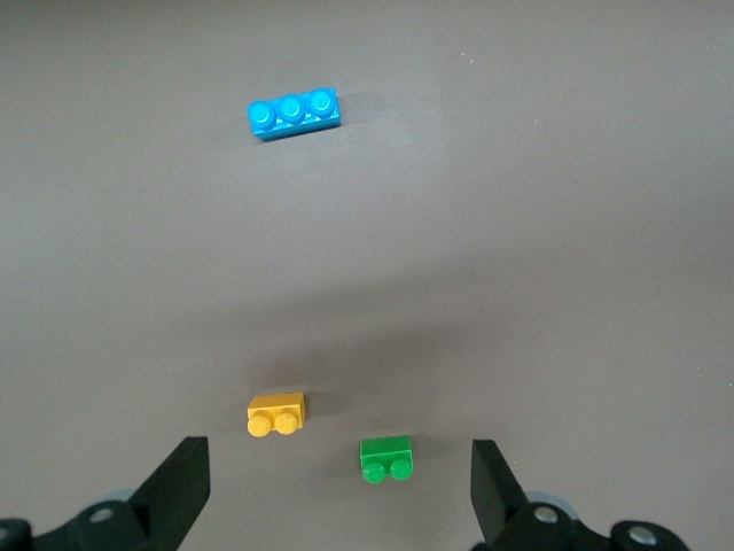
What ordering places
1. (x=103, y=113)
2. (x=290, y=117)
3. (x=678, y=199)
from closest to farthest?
1. (x=290, y=117)
2. (x=103, y=113)
3. (x=678, y=199)

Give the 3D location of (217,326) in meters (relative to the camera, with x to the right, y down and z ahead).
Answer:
(-0.188, 0.056, 0.544)

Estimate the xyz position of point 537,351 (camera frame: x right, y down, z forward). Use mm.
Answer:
(213, 91, 566)

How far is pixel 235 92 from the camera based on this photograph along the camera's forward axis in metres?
0.498

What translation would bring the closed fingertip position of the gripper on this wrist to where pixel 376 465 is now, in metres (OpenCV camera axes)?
(0.018, 0.159, 0.367)

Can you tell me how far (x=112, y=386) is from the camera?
0.553 metres

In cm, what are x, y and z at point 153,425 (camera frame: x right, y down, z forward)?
(-27.8, 18.5, 56.4)

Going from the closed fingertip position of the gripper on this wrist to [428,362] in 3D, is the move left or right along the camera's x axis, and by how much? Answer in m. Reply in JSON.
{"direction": "right", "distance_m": 0.083}

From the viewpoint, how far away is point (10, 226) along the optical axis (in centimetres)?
51.4

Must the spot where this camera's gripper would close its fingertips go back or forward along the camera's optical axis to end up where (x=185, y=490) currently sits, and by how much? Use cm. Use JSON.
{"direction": "back", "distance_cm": 3.4}

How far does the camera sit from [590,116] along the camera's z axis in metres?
0.518

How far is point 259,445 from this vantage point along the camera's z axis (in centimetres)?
57.4

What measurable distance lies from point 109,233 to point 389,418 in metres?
0.409

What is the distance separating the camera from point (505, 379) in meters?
0.571

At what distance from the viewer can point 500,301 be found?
552 millimetres

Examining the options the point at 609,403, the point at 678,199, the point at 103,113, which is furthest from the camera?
the point at 609,403

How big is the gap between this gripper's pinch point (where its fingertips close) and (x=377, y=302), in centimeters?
38.4

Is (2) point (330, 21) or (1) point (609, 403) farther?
(1) point (609, 403)

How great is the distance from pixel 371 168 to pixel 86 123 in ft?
1.068

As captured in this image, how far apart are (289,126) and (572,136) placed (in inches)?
12.94

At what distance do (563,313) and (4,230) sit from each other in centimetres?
68.1

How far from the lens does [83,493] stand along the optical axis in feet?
1.893

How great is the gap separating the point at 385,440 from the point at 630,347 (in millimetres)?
338

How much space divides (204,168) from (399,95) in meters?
0.239

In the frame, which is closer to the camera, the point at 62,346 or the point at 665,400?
the point at 62,346

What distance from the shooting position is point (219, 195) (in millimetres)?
517
